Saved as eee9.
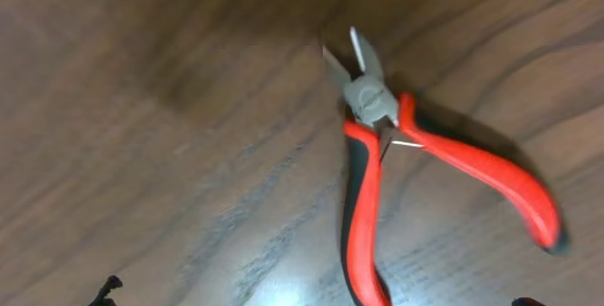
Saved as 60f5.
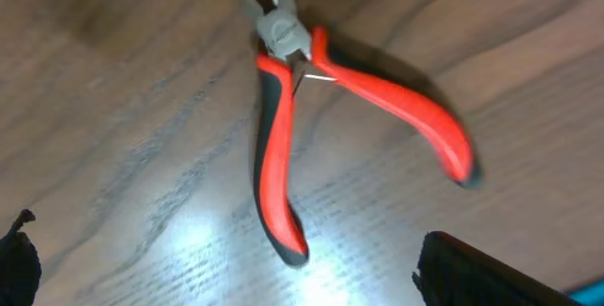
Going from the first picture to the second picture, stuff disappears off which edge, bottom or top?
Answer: Top.
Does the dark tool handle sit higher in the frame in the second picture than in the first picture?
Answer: Yes.
